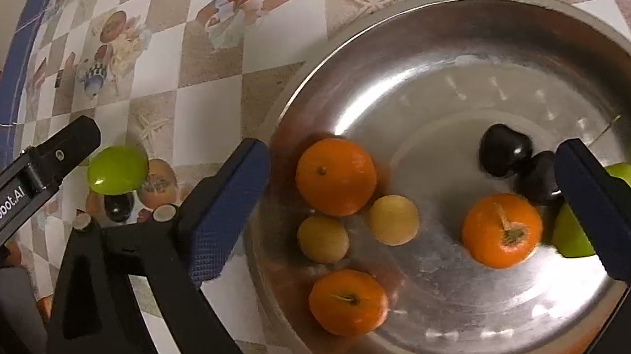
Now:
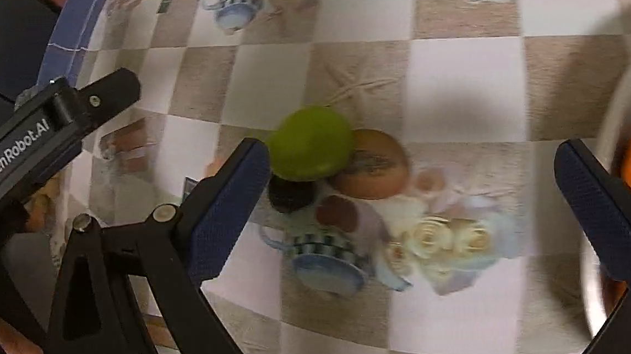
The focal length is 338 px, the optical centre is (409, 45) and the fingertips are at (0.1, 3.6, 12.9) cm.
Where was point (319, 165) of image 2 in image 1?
[121, 185]
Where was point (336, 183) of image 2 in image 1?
[143, 199]
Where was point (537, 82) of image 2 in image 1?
[248, 111]
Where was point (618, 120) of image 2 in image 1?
[266, 142]
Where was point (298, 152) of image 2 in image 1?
[102, 174]
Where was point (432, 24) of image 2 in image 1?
[189, 74]
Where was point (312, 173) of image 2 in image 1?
[117, 190]
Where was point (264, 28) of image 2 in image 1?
[107, 92]
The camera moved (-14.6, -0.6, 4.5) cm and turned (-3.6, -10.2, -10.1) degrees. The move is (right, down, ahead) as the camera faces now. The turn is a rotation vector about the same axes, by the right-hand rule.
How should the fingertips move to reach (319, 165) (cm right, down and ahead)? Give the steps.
Same point in image 1: (121, 185)
Lens distortion: too large to triangulate
Estimated depth ≈ 14.9 cm
Right of the camera ≈ -4.3 cm
Down from the camera ≈ 5.7 cm
Offset = (right, down, depth) - fingertips = (-4.3, 5.7, 14.9) - (0.1, 3.6, 12.9) = (-4.4, 2.1, 2.0) cm
Between the fingers? no
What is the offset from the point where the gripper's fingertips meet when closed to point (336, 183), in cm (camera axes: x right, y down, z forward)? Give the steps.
Same point in image 1: (143, 199)
Lens distortion: too large to triangulate
Estimated depth ≈ 17.8 cm
Right of the camera ≈ -4.2 cm
Down from the camera ≈ 7.9 cm
Offset = (right, down, depth) - fingertips = (-4.2, 7.9, 17.8) - (0.1, 3.6, 12.9) = (-4.3, 4.3, 4.9) cm
Between the fingers? no
